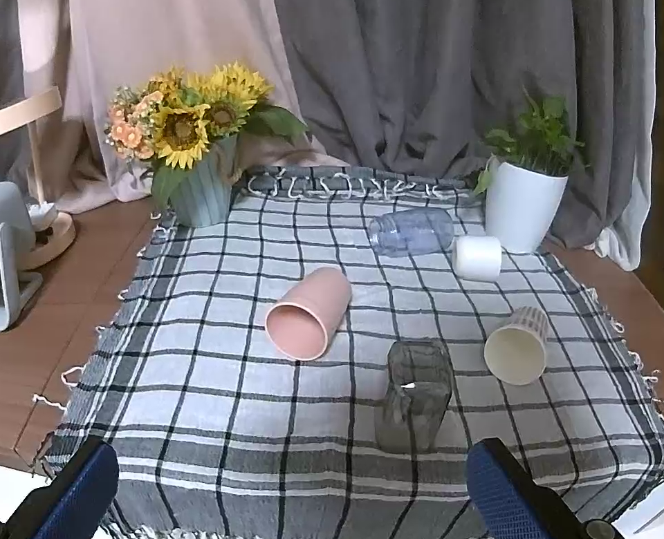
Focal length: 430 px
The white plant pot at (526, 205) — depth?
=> About 0.646 metres from the camera.
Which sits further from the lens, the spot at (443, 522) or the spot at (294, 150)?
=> Probably the spot at (294, 150).
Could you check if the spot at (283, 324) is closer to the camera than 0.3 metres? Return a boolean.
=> False
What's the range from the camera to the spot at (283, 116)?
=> Depth: 0.712 metres.
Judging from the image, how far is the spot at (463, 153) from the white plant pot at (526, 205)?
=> Looks like 0.211 metres.
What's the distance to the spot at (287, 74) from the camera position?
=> It's about 0.770 metres away.
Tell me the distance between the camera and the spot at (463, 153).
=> It's 0.807 metres away.
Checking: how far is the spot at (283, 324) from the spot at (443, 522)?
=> The distance is about 0.277 metres.
